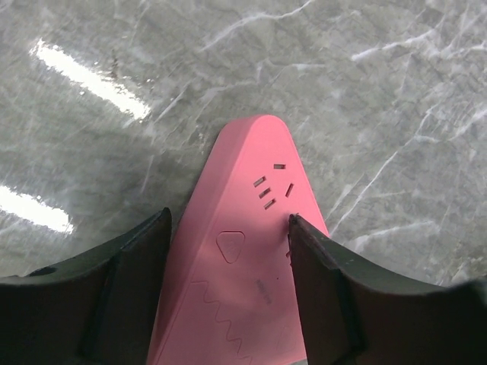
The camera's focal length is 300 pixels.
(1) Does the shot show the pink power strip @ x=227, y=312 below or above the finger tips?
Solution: below
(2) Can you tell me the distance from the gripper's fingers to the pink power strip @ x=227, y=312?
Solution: 4.3 centimeters
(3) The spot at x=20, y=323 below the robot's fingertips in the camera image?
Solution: yes
